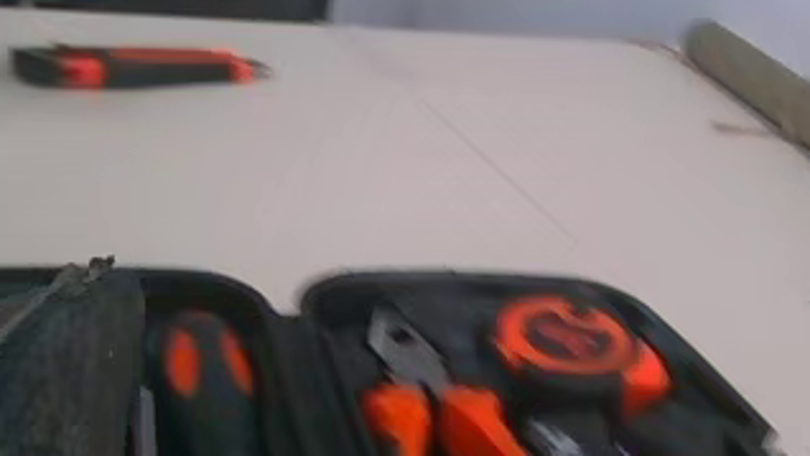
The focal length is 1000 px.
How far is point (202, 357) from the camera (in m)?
0.311
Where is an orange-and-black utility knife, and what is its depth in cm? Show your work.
Pixel: (62, 67)
Edges: (14, 67), (266, 67)
Apparent span = 266 − 14 = 252 px
True span ≈ 15.2 cm
Depth = focal length × true span / apparent span = 1000 × 15.2 / 252 = 60.3 cm
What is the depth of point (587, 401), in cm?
33.2
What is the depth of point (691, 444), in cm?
30.8
